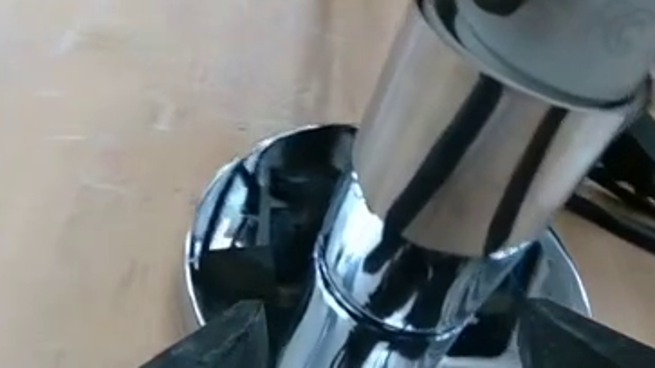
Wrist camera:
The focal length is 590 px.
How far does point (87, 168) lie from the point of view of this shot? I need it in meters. 0.158 meters
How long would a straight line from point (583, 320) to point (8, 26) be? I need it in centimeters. 18.8 centimeters
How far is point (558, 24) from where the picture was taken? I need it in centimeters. 7.9 centimeters
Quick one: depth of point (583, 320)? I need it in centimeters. 9.1 centimeters
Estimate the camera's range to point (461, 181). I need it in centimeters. 9.2 centimeters
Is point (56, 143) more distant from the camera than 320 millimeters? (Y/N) N
